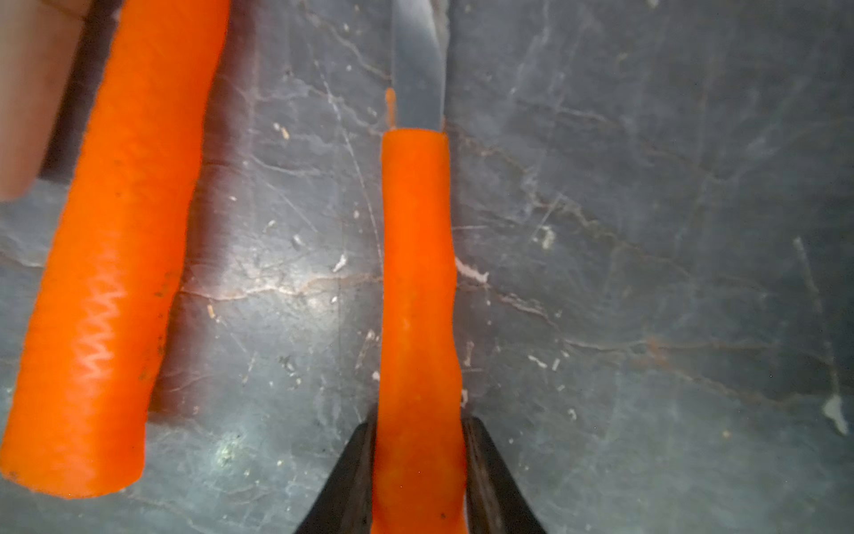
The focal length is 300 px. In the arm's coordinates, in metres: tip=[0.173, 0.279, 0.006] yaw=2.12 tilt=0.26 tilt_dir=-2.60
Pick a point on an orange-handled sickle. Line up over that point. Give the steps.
Orange-handled sickle: pixel (72, 447)
Going straight down, the gripper lands at: (421, 437)
Gap right in the picture ≈ -0.084 m
Gap up in the picture ≈ 0.015 m, after correcting for the viewing angle (in raw pixels, the point is below the landing spot)
Picture right, in the arm's axes = (cos(yaw), sin(yaw)) = (cos(2.12), sin(2.12)) = (-0.522, 0.853)
Picture up, in the arm's axes = (-sin(yaw), cos(yaw)) = (-0.853, -0.522)
Move = gap right · picture right + gap up · picture up = -0.084 · (-0.522, 0.853) + 0.015 · (-0.853, -0.522) = (0.031, -0.079) m
Goal = tip + move = (0.173, 0.279) + (0.031, -0.079) = (0.204, 0.200) m
Length of the move = √(0.031² + (-0.079)²) = 0.085 m
Lined up before the move (within 0.02 m)? 0.085 ≥ 0.02, so no
